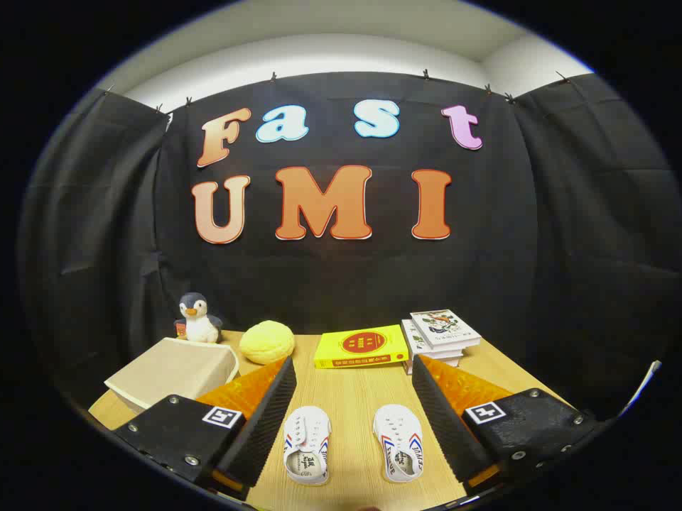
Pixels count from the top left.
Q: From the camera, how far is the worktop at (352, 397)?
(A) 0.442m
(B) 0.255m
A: (A) 0.442m
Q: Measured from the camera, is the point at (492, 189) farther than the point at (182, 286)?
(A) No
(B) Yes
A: (A) No
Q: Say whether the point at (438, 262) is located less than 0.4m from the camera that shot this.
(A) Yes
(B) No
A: (B) No
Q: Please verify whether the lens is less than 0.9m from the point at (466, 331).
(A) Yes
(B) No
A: (A) Yes
